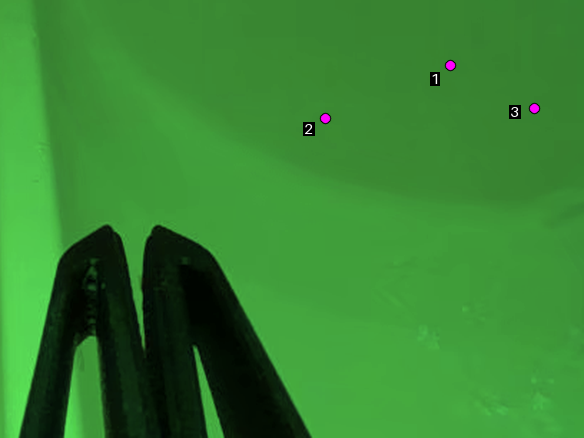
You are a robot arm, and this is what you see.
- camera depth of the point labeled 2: 17.4 inches
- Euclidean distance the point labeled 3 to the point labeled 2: 3.8 inches
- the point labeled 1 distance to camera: 17.9 inches
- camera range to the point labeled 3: 18.5 inches
